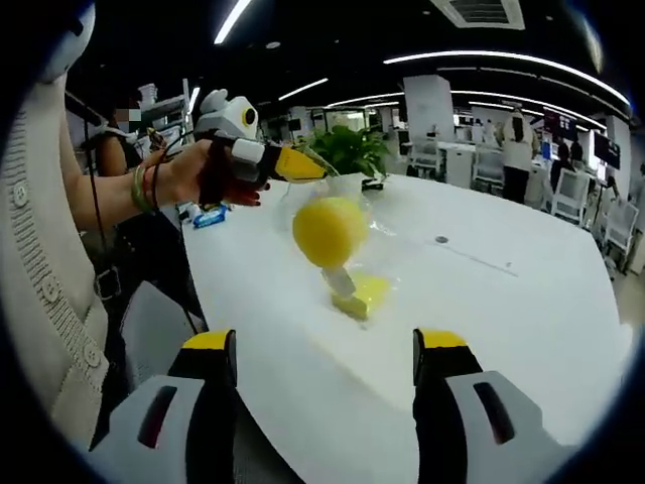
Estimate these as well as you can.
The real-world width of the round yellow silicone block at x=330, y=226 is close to 7.9 centimeters.
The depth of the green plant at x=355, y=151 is 75.0 centimeters.
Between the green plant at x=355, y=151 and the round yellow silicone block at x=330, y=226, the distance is 63.0 centimeters.
